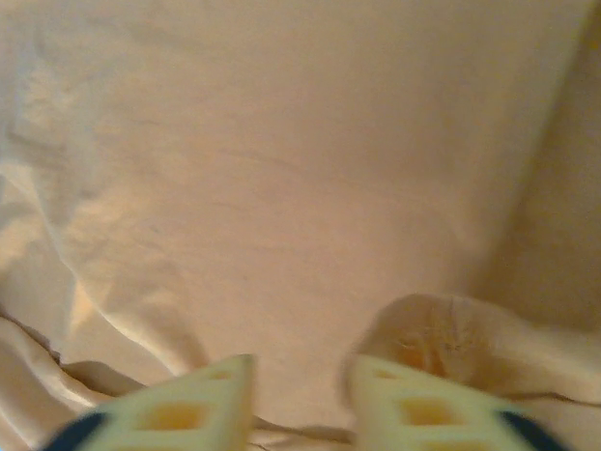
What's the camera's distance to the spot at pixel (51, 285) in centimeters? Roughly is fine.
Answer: 27cm.
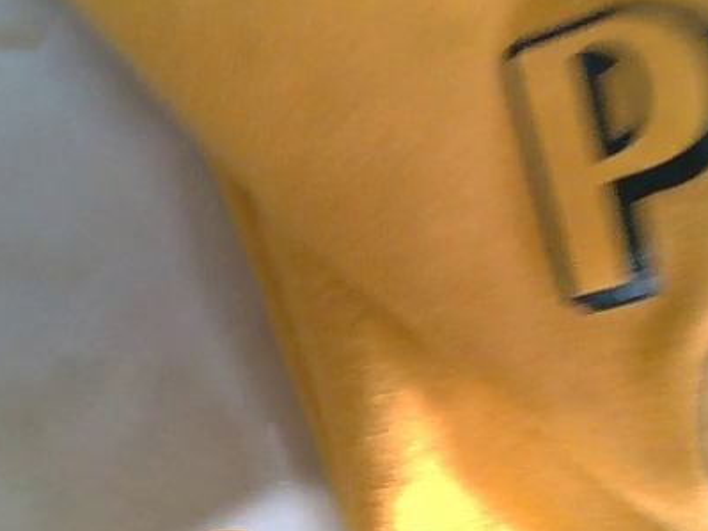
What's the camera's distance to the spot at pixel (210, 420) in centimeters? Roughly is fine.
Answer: 10cm.
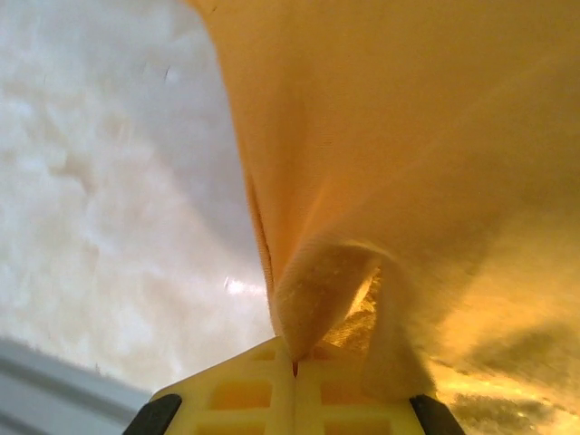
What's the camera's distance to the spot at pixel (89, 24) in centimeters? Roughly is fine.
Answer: 14cm.
